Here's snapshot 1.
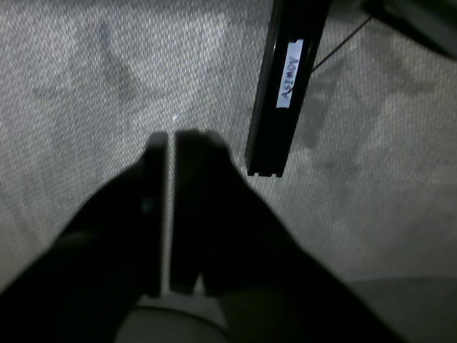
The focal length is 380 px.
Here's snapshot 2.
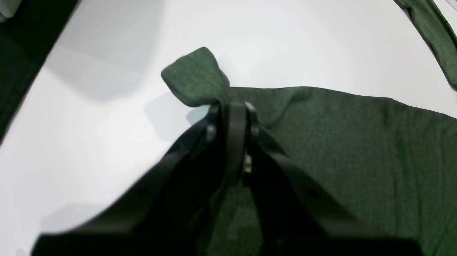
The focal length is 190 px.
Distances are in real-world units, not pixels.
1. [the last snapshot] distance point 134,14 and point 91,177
16.4 cm
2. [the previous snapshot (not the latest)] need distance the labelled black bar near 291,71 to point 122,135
That's roughly 29.3 cm.
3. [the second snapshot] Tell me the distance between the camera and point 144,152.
Roughly 16.0 cm.
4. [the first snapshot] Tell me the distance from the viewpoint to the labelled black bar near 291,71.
53.7 cm from the camera.
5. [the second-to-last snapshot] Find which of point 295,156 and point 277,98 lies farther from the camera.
point 295,156
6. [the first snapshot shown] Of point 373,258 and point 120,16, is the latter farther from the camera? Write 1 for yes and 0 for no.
0
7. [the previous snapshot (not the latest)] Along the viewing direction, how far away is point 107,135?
Estimated at 63.6 cm.
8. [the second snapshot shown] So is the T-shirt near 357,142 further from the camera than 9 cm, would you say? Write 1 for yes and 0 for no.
1
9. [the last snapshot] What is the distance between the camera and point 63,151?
Somewhere near 15.0 cm.
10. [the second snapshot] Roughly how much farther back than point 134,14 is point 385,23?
About 6.9 cm further away.
